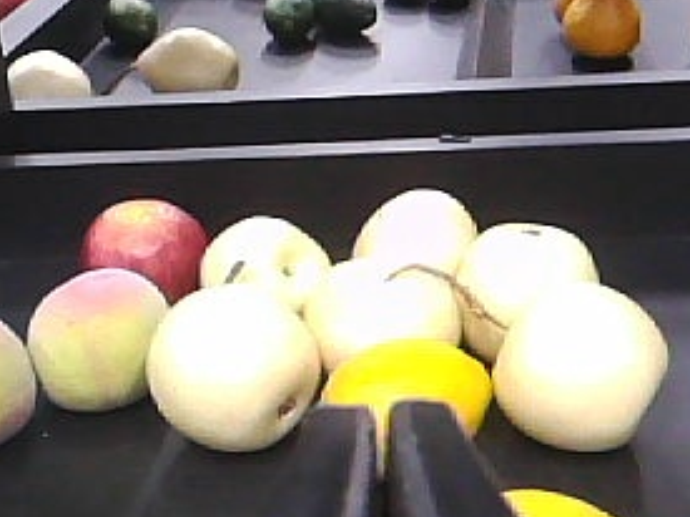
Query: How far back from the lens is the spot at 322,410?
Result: Looks like 11.1 cm.
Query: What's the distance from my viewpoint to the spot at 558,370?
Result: Roughly 57.9 cm.
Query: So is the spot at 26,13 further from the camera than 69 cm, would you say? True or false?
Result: true
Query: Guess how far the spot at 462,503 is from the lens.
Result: I'd estimate 9.6 cm.
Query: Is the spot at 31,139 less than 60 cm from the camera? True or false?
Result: false
